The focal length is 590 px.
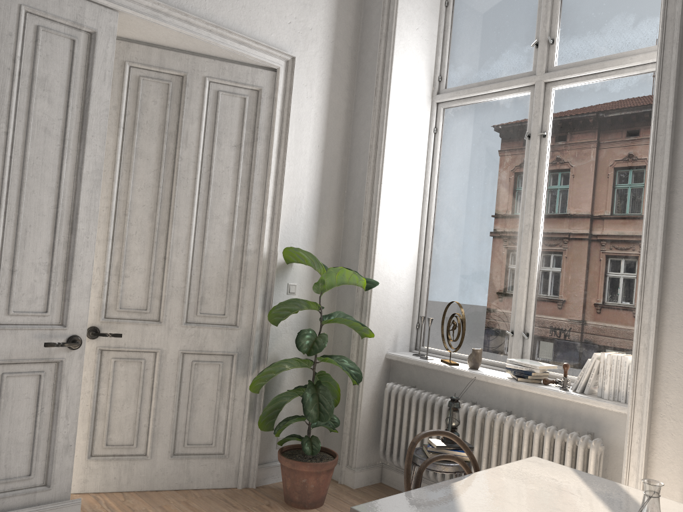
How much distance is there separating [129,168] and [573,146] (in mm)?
2779

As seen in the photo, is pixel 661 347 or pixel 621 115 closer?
pixel 661 347

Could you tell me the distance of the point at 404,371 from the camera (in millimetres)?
4244

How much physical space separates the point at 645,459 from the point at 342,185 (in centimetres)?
265

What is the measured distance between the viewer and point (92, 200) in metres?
3.22

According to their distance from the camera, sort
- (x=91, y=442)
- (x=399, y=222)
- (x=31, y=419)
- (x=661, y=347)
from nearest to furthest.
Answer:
(x=661, y=347) < (x=31, y=419) < (x=91, y=442) < (x=399, y=222)

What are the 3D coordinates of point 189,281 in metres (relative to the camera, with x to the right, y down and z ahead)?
(-0.98, 0.13, 3.83)

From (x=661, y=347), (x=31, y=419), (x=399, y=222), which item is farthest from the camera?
(x=399, y=222)

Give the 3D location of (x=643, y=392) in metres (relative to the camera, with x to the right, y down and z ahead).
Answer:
(1.42, 0.62, 2.79)

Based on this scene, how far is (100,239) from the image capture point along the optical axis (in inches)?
143

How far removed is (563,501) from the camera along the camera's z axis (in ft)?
6.67

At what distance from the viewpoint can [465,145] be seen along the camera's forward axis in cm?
430

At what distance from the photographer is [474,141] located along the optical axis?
13.9ft

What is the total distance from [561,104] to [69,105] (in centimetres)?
292

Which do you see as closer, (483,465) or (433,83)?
(483,465)

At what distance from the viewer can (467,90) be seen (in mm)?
4264

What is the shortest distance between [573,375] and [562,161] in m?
1.33

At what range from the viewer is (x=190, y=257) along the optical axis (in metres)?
3.82

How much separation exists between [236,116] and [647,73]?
8.25ft

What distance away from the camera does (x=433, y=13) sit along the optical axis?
4.47 m

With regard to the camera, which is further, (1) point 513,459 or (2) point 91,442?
(2) point 91,442

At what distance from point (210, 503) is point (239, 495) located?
0.22 m

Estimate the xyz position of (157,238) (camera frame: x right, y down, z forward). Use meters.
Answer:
(-1.17, -0.14, 3.76)
